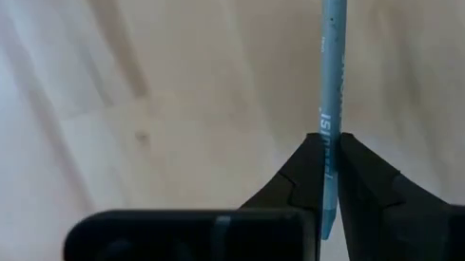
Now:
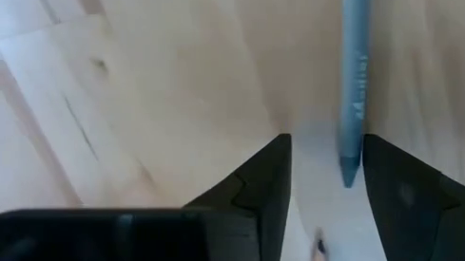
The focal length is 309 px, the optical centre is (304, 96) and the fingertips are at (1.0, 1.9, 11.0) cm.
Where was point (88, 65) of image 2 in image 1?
[133, 137]
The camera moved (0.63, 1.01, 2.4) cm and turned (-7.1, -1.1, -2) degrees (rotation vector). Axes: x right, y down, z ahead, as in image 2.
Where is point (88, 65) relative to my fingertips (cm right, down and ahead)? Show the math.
Same point in image 1: (133, 137)
Lens distortion: small
Without the rotation = (133, 137) rotated by (7.1, 1.1, 2) degrees = (141, 92)
Disparity in x = 141 - 88 = 53 px
Pixels from centre = 141 - 304 = -163 px
Depth = (focal length * move right - pixels from centre * move ahead) / disparity = (309 * 0.63 - (-163) * 2.4) / 53 = (194.67 - (-391.2)) / 53 = 585.87 / 53 = 11.1 cm
Right of the camera = (x - centre x) * depth / focal length = (88 - 304) * 11.1 / 309 = -7.8 cm
Down from the camera = (y - centre y) * depth / focal length = (65 - 96) * 11.1 / 309 = -1.1 cm
From the fingertips = (right, down, depth) - fingertips = (-7.8, -1.1, 11.1) - (1.0, 1.9, 11.0) = (-8.8, -3.0, 0.1) cm
Would closing now pinch that exact spot? no
